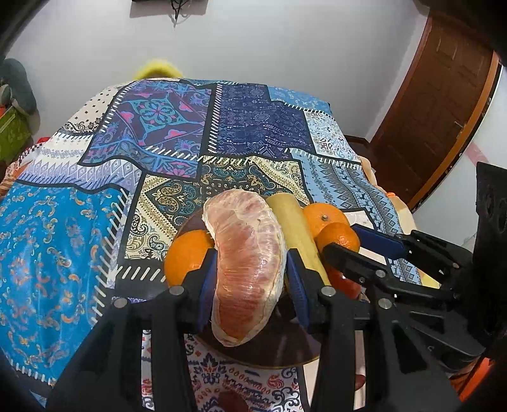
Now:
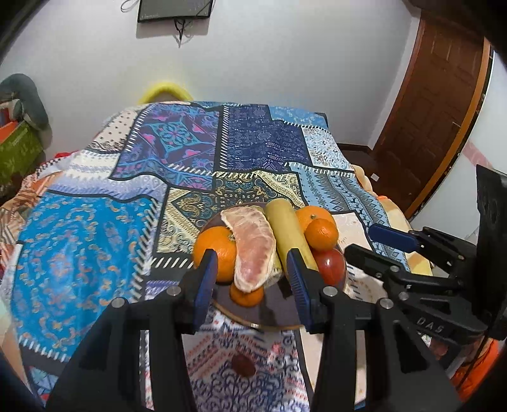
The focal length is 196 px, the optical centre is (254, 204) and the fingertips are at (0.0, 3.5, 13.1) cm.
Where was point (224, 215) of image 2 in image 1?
[207, 209]
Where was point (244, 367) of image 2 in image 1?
[234, 404]
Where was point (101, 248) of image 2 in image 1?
[61, 252]
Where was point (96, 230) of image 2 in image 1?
[55, 229]
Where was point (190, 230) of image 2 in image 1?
[166, 230]
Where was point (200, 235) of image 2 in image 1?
[177, 237]
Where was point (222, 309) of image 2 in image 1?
[204, 343]
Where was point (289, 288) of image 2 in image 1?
[290, 301]
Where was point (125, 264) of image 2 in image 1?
[86, 273]
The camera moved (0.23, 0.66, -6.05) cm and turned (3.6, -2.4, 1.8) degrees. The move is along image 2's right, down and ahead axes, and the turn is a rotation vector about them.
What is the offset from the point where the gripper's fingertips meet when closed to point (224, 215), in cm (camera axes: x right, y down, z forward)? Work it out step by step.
Match in image 1: (207, 209)
Lens distortion: small
With the camera's turn undone = (207, 209) rotated by (-3.6, 2.4, -1.8) degrees = (216, 223)
Shift in x = 216 - 224 = -8 px, too small to triangulate
Estimated depth: about 21.5 cm
Right of the camera = (x - centre x) * depth / focal length = (224 - 254) * 21.5 / 196 = -3.3 cm
Down from the camera = (y - centre y) * depth / focal length = (215 - 204) * 21.5 / 196 = 1.2 cm
From the fingertips = (right, down, depth) - fingertips = (-3.3, 1.2, 21.5) - (0.0, 3.5, 13.1) = (-3.3, -2.3, 8.4) cm
Would closing now pinch that exact spot? no
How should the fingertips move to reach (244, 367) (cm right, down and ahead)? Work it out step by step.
Match in image 1: (234, 404)
Lens distortion: too large to triangulate
Estimated depth: about 14.4 cm
Right of the camera: about -0.9 cm
Down from the camera: about 16.3 cm
From the fingertips = (right, down, depth) - fingertips = (-0.9, 16.3, 14.4) - (0.0, 3.5, 13.1) = (-0.9, 12.8, 1.3) cm
Would closing now pinch that exact spot? no
